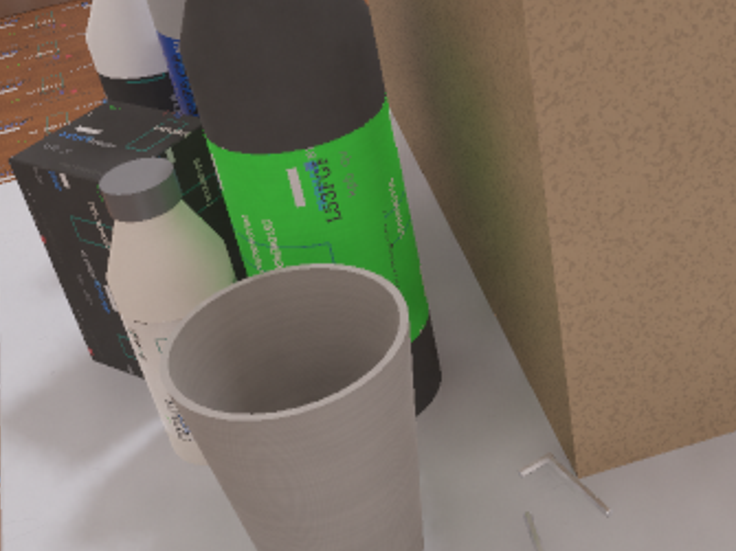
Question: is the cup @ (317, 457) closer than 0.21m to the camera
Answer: No.

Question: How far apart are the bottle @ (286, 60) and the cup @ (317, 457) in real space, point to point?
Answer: Around 0.146m.

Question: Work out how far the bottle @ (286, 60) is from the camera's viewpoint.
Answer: Around 0.415m.

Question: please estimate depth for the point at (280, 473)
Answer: Around 0.380m.

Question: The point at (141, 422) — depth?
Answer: Around 0.559m.

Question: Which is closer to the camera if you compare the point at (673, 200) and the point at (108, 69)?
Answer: The point at (673, 200).

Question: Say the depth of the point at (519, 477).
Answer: Around 0.477m.

